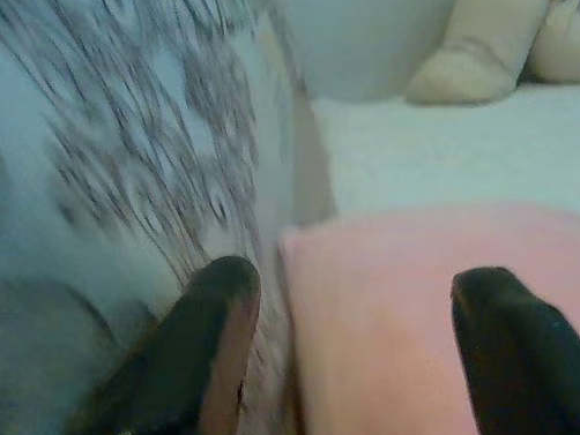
Q1. Find the distance between the surface at x=14, y=164 and the camera. [metres]
A1. 0.075 m

Q2. Please compare the surface at x=196, y=357 and the surface at x=352, y=384 and say which is nearer to the camera.
A2. the surface at x=196, y=357

Q3. Give me the range from the camera to the surface at x=166, y=263. [metres]
A3. 0.109 m

